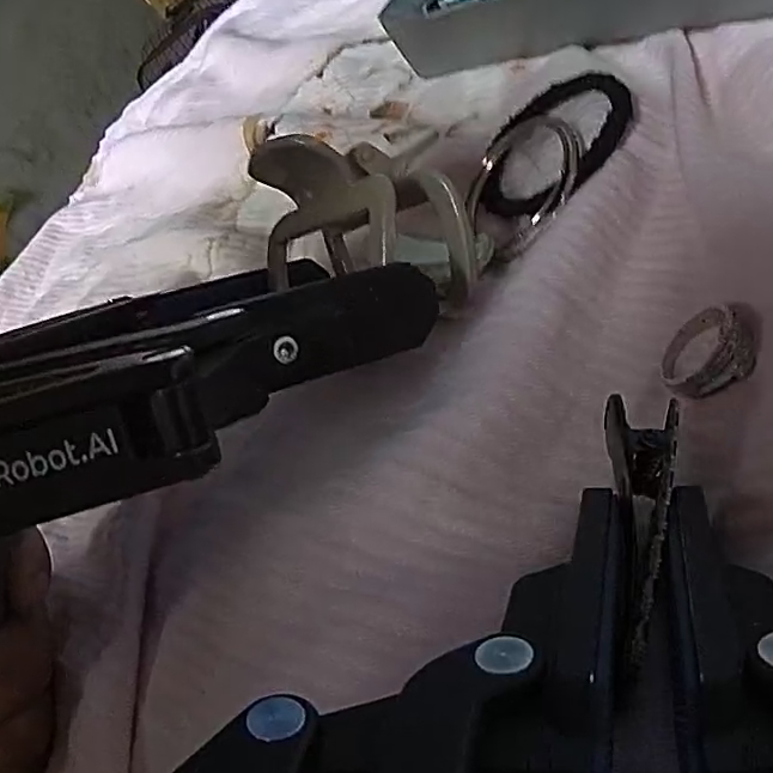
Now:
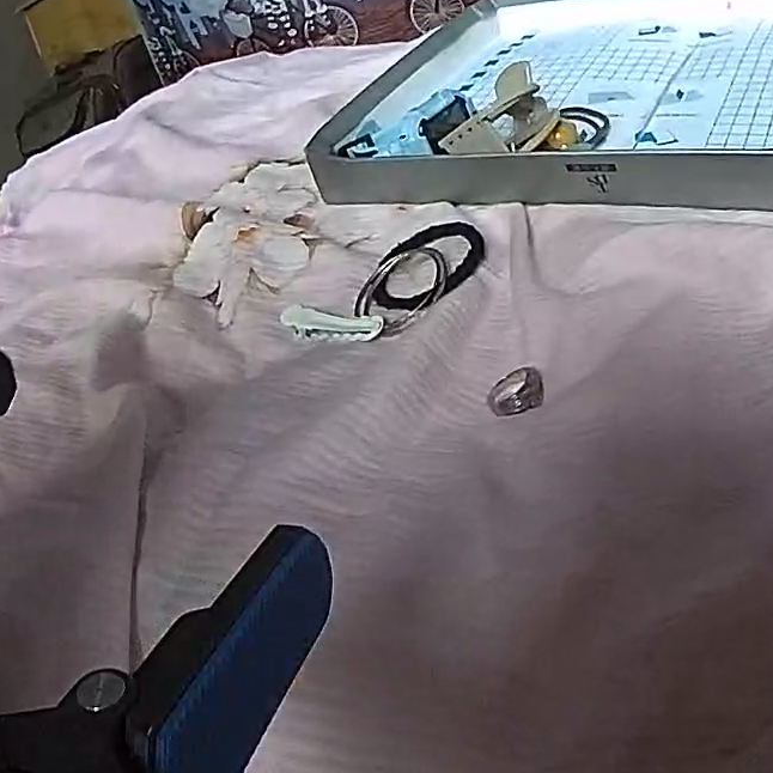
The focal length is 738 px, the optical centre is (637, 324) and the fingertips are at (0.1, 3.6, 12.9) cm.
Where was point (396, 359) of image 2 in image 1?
[512, 307]
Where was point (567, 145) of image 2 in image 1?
out of view
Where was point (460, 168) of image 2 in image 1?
out of view
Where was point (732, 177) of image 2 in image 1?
out of view
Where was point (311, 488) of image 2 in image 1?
[369, 587]
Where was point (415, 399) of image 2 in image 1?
[543, 389]
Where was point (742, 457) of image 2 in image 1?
out of view
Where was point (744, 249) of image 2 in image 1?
out of view
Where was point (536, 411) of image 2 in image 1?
[747, 387]
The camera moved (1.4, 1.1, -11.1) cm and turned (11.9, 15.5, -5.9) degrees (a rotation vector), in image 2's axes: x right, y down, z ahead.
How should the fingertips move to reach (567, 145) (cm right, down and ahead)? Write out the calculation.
Match in image 1: out of view, so can't triangulate
Estimated depth ≈ 35.3 cm
Right of the camera ≈ -3.4 cm
Down from the camera ≈ -8.8 cm
From the fingertips = (right, down, depth) - fingertips = (-3.4, -8.8, 35.3) - (0.1, 3.6, 12.9) = (-3.5, -12.4, 22.4) cm
Between the fingers? no
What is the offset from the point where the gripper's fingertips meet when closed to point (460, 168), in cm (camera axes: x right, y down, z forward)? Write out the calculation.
Match in image 1: out of view, so can't triangulate
Estimated depth ≈ 34.4 cm
Right of the camera ≈ -8.6 cm
Down from the camera ≈ -7.6 cm
From the fingertips = (right, down, depth) - fingertips = (-8.6, -7.6, 34.4) - (0.1, 3.6, 12.9) = (-8.7, -11.2, 21.5) cm
Between the fingers? no
